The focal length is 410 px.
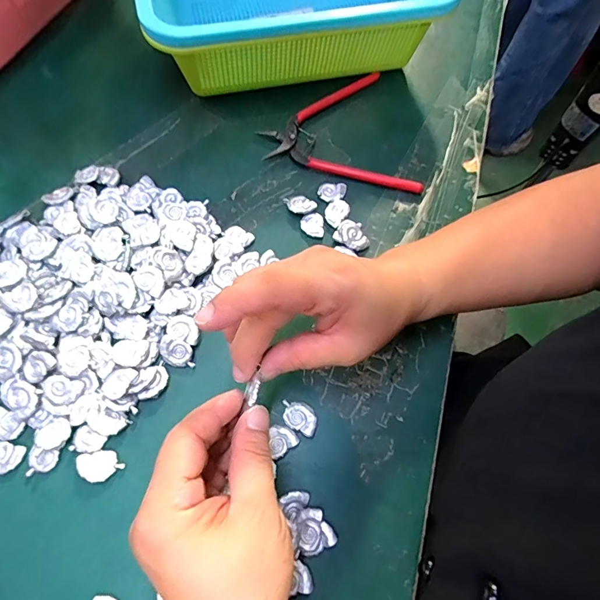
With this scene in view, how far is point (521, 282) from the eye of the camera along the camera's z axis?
278mm

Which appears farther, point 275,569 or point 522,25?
point 522,25

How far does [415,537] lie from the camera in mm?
252

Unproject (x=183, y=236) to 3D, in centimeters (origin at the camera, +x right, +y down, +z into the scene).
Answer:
(-8.8, -4.8, 31.2)

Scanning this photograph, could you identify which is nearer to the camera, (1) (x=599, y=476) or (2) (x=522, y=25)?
(1) (x=599, y=476)

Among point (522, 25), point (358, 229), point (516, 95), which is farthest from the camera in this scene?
point (516, 95)

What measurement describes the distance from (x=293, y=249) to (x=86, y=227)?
0.168 metres

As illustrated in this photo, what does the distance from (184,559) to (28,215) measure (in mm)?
295

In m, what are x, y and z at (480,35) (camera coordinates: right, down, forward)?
(0.195, -0.286, 0.449)

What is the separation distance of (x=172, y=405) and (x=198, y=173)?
0.646 feet

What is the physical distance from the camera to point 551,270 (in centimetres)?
27.8

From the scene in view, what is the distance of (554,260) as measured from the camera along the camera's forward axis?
27.4 cm

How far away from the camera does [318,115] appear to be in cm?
38.6

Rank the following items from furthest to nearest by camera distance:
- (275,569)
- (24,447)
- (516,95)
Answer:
(516,95) > (24,447) > (275,569)

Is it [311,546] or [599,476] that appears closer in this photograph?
[599,476]

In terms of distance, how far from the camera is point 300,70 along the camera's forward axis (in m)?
0.380

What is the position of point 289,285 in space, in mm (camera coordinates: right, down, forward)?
(-5, -7, 197)

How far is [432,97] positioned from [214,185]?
0.760ft

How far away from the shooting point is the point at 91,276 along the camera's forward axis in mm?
305

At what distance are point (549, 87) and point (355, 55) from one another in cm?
108.5

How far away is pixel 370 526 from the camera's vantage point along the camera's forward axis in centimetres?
25.5

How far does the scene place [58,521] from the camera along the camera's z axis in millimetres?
253

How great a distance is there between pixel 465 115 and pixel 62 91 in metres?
0.387
